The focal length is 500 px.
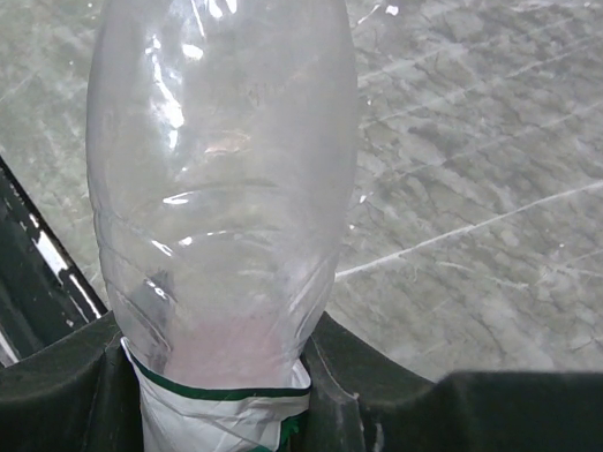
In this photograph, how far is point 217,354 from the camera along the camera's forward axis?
8.4 cm

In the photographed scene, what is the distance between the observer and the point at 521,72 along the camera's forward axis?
0.298 metres

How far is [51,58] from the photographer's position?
0.339 meters

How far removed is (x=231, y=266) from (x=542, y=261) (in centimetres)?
23.7

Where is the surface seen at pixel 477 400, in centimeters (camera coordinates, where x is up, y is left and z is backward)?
(-1.1, -1.1, -3.4)

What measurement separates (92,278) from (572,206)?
0.282 m

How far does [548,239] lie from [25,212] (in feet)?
1.052

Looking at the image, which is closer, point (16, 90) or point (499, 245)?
point (499, 245)

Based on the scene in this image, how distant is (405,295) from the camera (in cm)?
28.5

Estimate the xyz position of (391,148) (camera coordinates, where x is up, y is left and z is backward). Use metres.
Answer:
(0.045, -0.051, -0.299)

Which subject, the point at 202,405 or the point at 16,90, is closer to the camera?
the point at 202,405

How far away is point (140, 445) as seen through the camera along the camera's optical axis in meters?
0.100

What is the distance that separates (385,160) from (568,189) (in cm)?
9.7

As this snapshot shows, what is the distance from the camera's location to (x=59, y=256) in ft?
1.030

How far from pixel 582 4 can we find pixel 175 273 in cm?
30.9

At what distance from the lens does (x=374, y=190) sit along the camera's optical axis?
0.973 feet

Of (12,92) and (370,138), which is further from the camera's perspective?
(12,92)

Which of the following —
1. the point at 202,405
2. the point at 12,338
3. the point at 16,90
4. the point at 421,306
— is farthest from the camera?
the point at 16,90

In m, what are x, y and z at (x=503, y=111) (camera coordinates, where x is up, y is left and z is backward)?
(0.065, -0.112, -0.296)

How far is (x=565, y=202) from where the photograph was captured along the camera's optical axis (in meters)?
0.284

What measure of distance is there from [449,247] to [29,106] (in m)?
0.295

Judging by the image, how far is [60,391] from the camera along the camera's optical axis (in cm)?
6.2

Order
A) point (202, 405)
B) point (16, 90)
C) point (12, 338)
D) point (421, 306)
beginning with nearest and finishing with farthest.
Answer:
point (202, 405)
point (421, 306)
point (12, 338)
point (16, 90)
